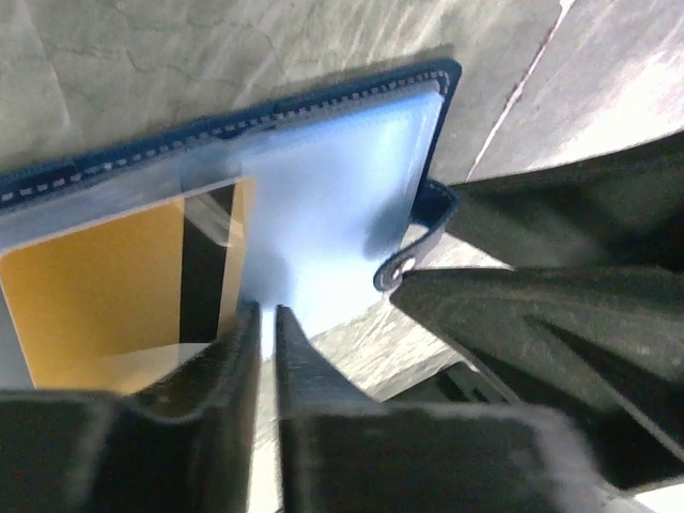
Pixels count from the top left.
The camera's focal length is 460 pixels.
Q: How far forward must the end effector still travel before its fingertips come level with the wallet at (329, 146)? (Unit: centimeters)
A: Along where the gripper points, the separation between its tips and the wallet at (329, 146) is 1.1cm.
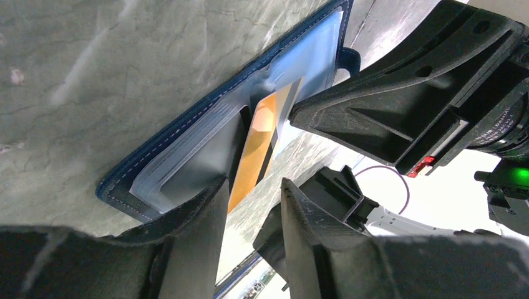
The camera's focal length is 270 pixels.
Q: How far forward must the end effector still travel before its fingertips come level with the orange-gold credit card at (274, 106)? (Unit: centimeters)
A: Along where the gripper points, the separation between its tips and the orange-gold credit card at (274, 106) is 3.3cm.
